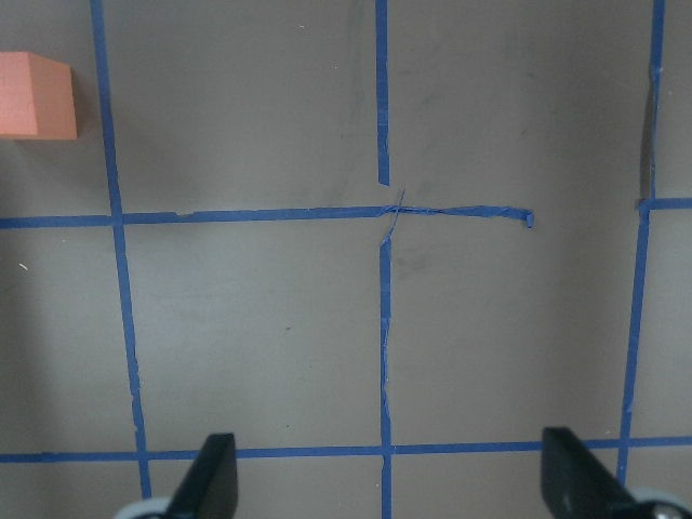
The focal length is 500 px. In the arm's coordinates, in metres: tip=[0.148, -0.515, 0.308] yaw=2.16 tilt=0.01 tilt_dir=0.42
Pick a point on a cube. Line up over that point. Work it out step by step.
Cube: at (37, 103)
Spot straight below the gripper: (362, 281)
Offset right in the picture ≈ -0.251 m
Offset up in the picture ≈ 0.158 m
Picture right, in the arm's axes = (cos(yaw), sin(yaw)) = (cos(2.16), sin(2.16)) = (-0.556, 0.831)
Picture up, in the arm's axes = (-sin(yaw), cos(yaw)) = (-0.831, -0.556)
Move = offset right * picture right + offset up * picture up = -0.251 * (-0.556, 0.831) + 0.158 * (-0.831, -0.556) = (0.008, -0.296) m
Target = tip + move = (0.148, -0.515) + (0.008, -0.296) = (0.156, -0.811) m
Length of the move = sqrt(0.008^2 + (-0.296)^2) = 0.296 m
Lined up before the move (within 0.02 m)? 0.296 >= 0.02, so no
